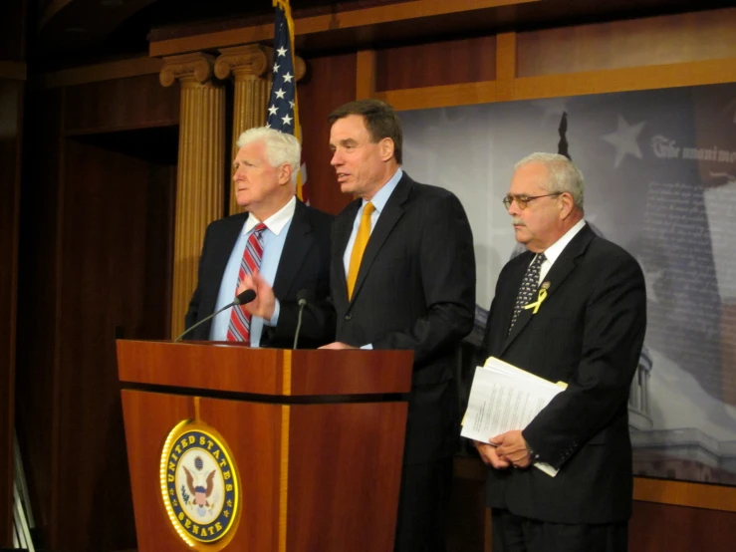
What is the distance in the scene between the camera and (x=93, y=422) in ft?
21.9

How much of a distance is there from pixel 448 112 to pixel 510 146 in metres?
0.38

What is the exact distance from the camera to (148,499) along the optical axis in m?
2.61

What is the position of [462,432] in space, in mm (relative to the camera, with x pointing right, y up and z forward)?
(267, -442, 2863)

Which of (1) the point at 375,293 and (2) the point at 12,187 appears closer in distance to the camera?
(1) the point at 375,293

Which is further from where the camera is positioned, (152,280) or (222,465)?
(152,280)

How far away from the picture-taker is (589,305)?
275 cm

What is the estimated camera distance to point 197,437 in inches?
96.7

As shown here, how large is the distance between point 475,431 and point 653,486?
165 cm

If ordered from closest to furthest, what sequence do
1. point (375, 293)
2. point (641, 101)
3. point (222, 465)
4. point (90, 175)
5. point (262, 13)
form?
point (222, 465), point (375, 293), point (641, 101), point (262, 13), point (90, 175)

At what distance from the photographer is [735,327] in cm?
403

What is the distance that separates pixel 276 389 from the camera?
228cm

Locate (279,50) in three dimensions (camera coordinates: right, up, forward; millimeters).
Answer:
(-422, 1075, 4836)

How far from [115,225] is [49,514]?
6.33 ft

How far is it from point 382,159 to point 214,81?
261 centimetres

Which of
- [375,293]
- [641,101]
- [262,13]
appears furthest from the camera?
[262,13]

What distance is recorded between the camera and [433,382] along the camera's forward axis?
2.98m

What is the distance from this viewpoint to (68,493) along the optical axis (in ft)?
21.3

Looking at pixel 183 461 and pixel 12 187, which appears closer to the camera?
pixel 183 461

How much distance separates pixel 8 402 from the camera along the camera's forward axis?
5988mm

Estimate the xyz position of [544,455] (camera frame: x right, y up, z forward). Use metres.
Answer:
(0.46, -0.47, 2.67)

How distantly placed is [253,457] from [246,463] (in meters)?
0.03

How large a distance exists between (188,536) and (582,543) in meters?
1.02
